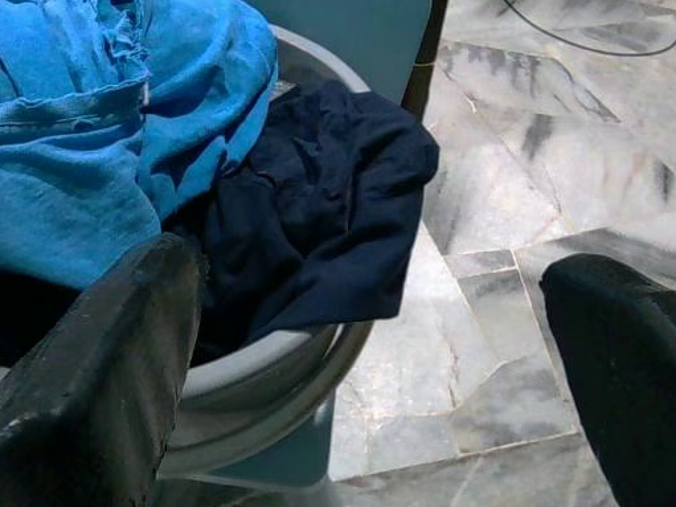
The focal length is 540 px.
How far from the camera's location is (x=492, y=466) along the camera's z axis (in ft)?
2.67

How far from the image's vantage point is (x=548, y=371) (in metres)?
0.91

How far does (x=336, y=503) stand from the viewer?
2.314 feet

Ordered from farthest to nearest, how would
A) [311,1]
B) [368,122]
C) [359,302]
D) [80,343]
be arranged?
[311,1]
[368,122]
[359,302]
[80,343]

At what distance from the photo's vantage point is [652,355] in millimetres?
71

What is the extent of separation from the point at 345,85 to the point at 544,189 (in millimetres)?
885

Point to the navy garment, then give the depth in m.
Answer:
[319,209], 0.318 m

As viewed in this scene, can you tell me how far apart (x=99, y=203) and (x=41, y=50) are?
0.09 metres

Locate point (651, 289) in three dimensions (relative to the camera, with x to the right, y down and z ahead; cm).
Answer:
(4.7, 0.5, 8.0)

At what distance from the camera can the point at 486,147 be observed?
1200mm

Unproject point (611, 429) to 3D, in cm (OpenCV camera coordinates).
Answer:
(4.2, 2.7, 8.2)

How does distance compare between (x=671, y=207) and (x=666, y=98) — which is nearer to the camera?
(x=671, y=207)

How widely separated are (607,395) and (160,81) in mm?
301

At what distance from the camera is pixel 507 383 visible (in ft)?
2.92

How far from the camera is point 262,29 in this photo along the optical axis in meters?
0.37

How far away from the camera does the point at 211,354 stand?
0.32m

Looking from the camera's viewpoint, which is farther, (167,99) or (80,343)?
(167,99)
